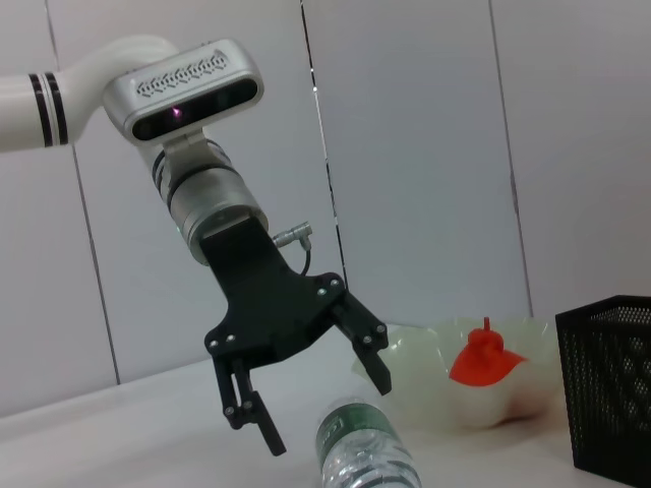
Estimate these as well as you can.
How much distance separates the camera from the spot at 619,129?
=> around 61.5 cm
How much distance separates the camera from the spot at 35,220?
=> around 83.3 cm
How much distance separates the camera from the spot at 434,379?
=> around 63.9 cm
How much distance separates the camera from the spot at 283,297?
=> around 39.2 cm
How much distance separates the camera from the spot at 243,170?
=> around 99.2 cm
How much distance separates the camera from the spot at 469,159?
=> around 79.2 cm
